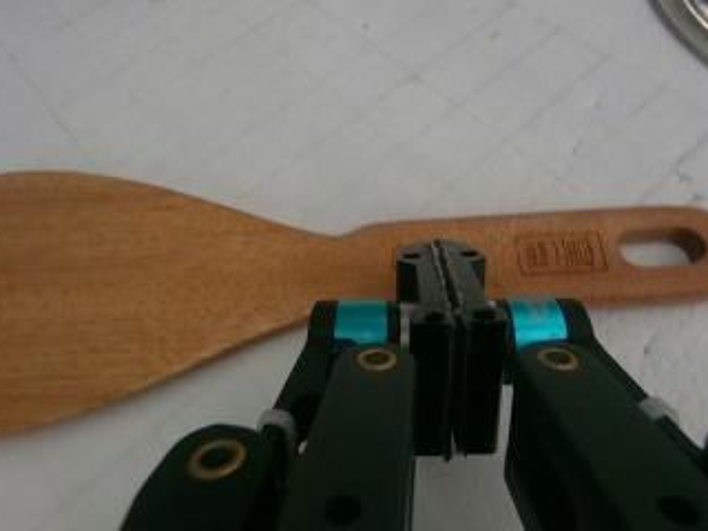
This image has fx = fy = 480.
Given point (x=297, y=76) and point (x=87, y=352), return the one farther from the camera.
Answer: point (x=297, y=76)
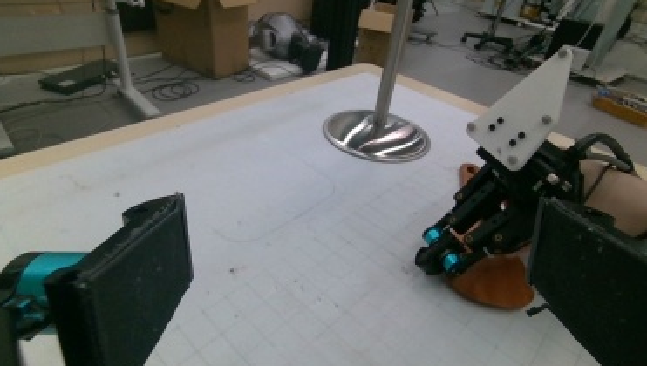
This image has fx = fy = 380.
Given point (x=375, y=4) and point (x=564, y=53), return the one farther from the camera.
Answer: point (x=375, y=4)
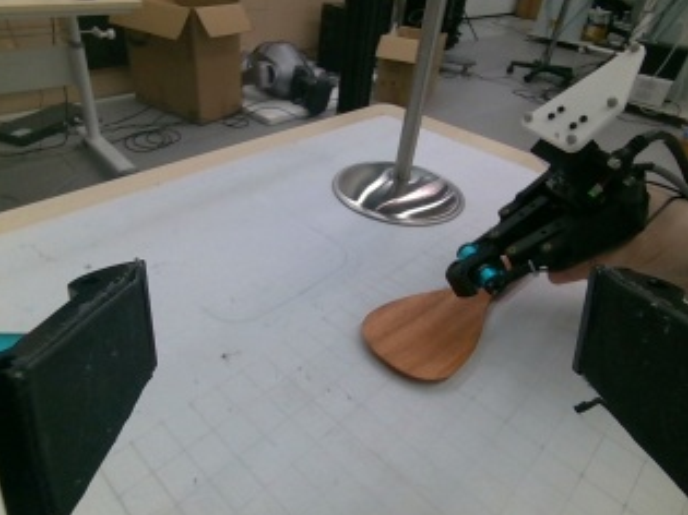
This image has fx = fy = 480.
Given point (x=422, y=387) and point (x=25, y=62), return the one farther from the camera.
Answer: point (x=25, y=62)
